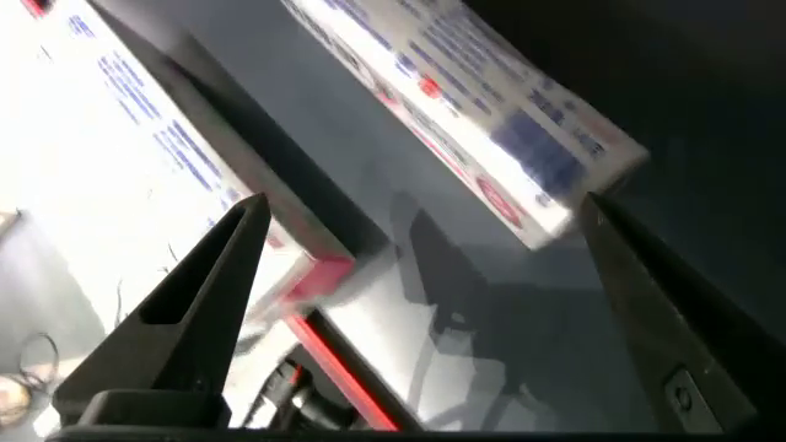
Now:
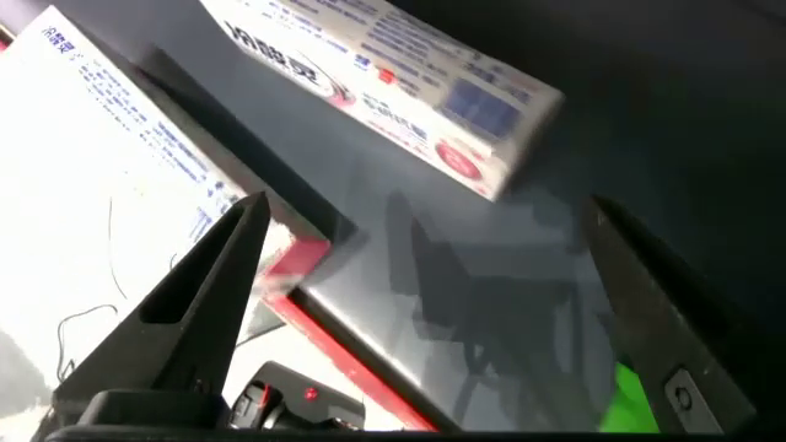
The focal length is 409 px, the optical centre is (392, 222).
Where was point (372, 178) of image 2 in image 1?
[408, 194]
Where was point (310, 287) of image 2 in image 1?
[328, 309]
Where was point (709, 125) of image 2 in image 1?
out of view
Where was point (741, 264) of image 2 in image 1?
out of view
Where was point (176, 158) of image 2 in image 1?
[187, 166]
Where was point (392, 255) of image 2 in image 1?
[422, 286]
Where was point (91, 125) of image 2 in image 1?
[107, 121]
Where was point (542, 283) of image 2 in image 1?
[598, 341]
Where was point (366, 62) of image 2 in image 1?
[410, 65]
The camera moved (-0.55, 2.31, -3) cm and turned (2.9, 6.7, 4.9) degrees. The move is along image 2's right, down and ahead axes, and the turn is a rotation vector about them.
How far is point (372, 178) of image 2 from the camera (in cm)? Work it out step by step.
In image 1: (408, 194)
Lens distortion: small
Without the rotation = (408, 194) rotated by (-2.9, -6.7, -4.9) degrees = (359, 215)
Disparity in y = 215 - 178 = 37 px
Pixels from centre = 215 - 222 = -7 px
Depth = (focal length * move down - pixels from centre * move ahead) / disparity = (409 * 2.31 - (-7) * (-3)) / 37 = (944.79 - 21) / 37 = 923.79 / 37 = 25.0 cm
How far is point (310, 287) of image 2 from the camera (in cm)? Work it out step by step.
In image 1: (328, 309)
Lens distortion: small
Without the rotation = (328, 309) rotated by (-2.9, -6.7, -4.9) degrees = (286, 341)
Disparity in y = 341 - 287 = 54 px
Pixels from centre = 341 - 222 = 119 px
Depth = (focal length * move down - pixels from centre * move ahead) / disparity = (409 * 2.31 - 119 * (-3)) / 54 = (944.79 - (-357)) / 54 = 1301.79 / 54 = 24.1 cm
